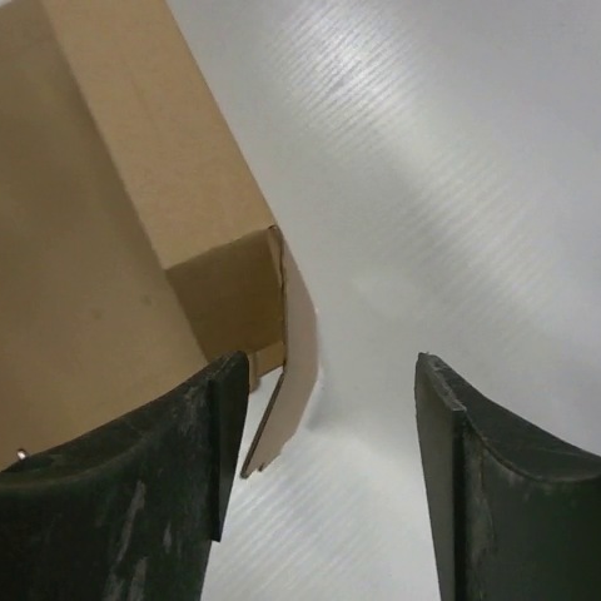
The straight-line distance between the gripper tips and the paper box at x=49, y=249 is twenty centimetres.
